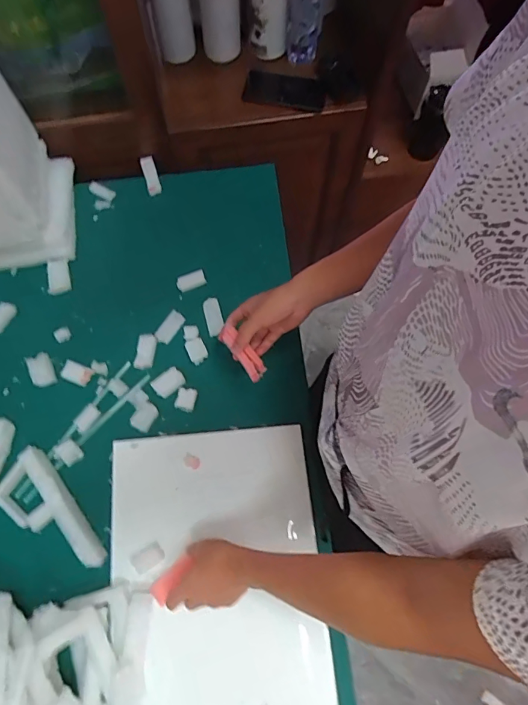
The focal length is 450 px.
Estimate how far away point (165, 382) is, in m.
0.74
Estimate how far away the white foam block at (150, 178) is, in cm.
90.4
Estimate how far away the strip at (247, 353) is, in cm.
64.0
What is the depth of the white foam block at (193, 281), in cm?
82.4
